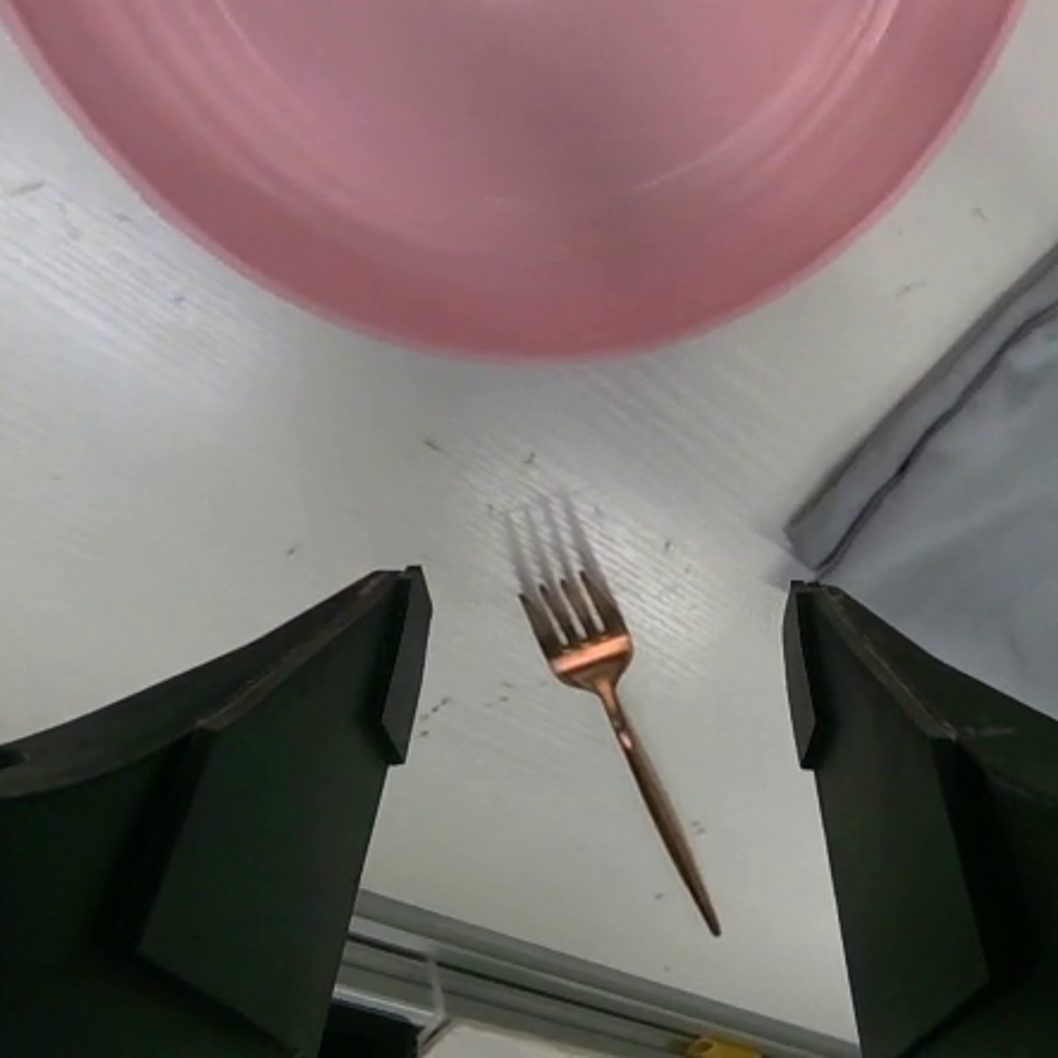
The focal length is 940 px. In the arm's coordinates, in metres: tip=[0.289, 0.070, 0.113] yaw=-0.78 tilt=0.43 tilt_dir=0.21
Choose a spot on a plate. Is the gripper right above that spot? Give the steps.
Plate: at (481, 132)
Going straight down, the gripper lands at: (516, 358)
Offset right in the picture: about -0.005 m
Offset up in the picture: about 0.055 m
Picture right, in the arm's axes = (cos(yaw), sin(yaw)) = (cos(-0.78), sin(-0.78)) = (0.711, -0.703)
Picture up, in the arm's axes = (-sin(yaw), cos(yaw)) = (0.703, 0.711)
Move = offset right * picture right + offset up * picture up = -0.005 * (0.711, -0.703) + 0.055 * (0.703, 0.711) = (0.035, 0.043) m
Target = tip + move = (0.289, 0.070) + (0.035, 0.043) = (0.324, 0.113) m
Distance to move = sqrt(0.035^2 + 0.043^2) = 0.055 m
Lined up (within 0.02 m)? 0.055 >= 0.02, so no
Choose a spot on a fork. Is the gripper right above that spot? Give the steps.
Fork: at (571, 610)
Going straight down, the gripper lands at: (516, 358)
Offset right in the picture: about 0.012 m
Offset up in the picture: about -0.081 m
Picture right, in the arm's axes = (cos(yaw), sin(yaw)) = (cos(-0.78), sin(-0.78)) = (0.711, -0.703)
Picture up, in the arm's axes = (-sin(yaw), cos(yaw)) = (0.703, 0.711)
Move = offset right * picture right + offset up * picture up = 0.012 * (0.711, -0.703) + (-0.081) * (0.703, 0.711) = (-0.048, -0.066) m
Target = tip + move = (0.289, 0.070) + (-0.048, -0.066) = (0.241, 0.004) m
Distance to move = sqrt((-0.048)^2 + (-0.066)^2) = 0.082 m
Lined up (within 0.02 m)? 0.082 >= 0.02, so no
